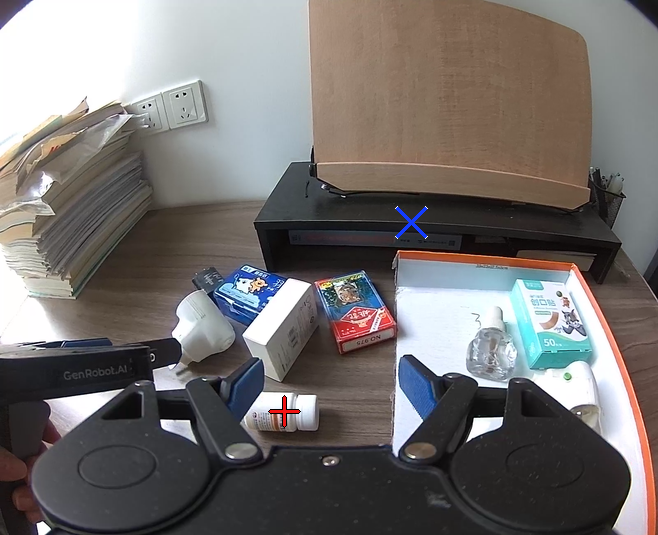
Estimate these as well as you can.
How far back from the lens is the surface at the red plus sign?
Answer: The camera sees the surface at the red plus sign at a depth of 8.5 in.
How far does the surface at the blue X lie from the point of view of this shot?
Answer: The distance from the camera to the surface at the blue X is 12.4 in.
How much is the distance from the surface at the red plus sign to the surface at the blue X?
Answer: A straight line from the surface at the red plus sign to the surface at the blue X would be 8.9 in long.
